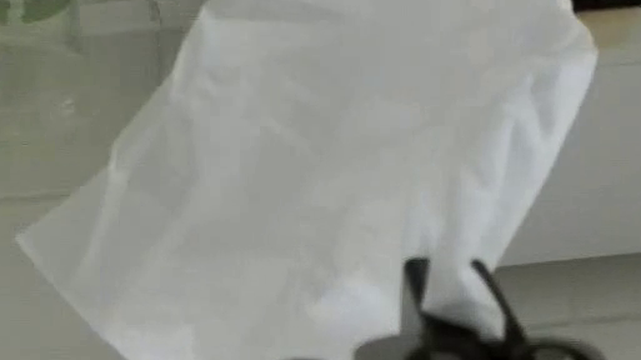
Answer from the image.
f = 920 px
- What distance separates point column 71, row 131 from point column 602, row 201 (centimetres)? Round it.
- 32 cm
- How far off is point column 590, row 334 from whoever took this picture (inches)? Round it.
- 20 in
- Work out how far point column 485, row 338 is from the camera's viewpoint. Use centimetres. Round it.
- 14 cm
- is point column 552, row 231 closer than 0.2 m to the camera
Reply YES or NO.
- NO
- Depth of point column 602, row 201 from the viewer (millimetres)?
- 422 mm
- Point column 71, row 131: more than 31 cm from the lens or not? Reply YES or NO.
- YES
